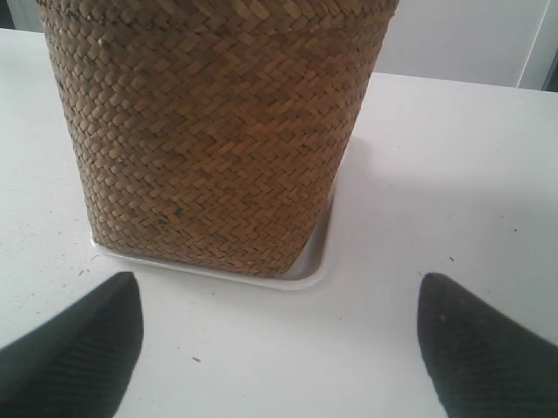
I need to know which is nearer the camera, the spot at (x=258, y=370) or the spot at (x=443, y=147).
the spot at (x=258, y=370)
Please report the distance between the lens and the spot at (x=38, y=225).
around 368 millimetres
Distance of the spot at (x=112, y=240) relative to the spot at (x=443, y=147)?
around 367 millimetres
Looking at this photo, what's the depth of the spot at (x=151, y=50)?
around 214 millimetres
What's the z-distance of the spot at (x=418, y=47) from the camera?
around 782 millimetres
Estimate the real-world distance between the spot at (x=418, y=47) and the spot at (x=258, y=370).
around 685 millimetres
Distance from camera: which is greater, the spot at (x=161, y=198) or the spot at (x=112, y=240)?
the spot at (x=112, y=240)
